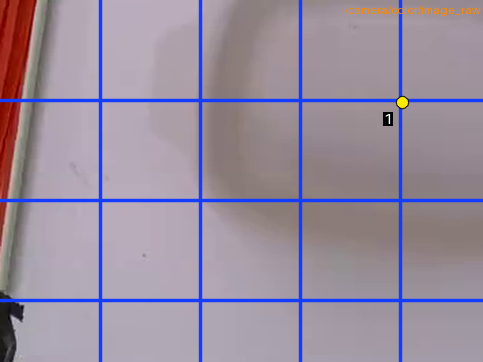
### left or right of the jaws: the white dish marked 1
right

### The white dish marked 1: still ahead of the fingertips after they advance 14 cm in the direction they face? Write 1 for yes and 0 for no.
1

